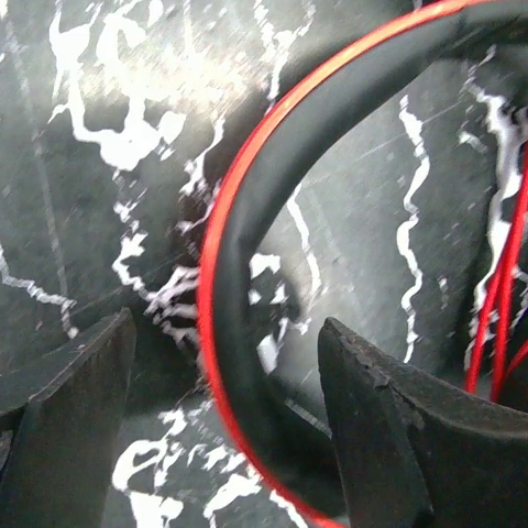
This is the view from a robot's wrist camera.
### Before grasping the black headset at pixel x=452, y=28, should you move the gripper right?
Yes

### Along the direction of approach, how far does the black headset at pixel x=452, y=28 lie ahead of the tips (meters)?
The black headset at pixel x=452, y=28: 0.050m.

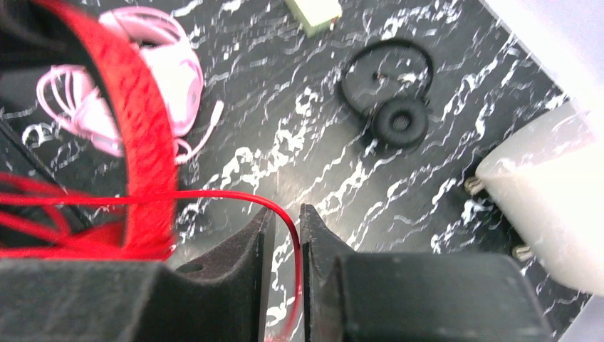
### Before grasping the black headset at pixel x=403, y=110, should you move the gripper right?
Yes

### Along the direction of approach, how far does the pink headphones lie ahead of the tips (meters)?
The pink headphones: 0.325m.

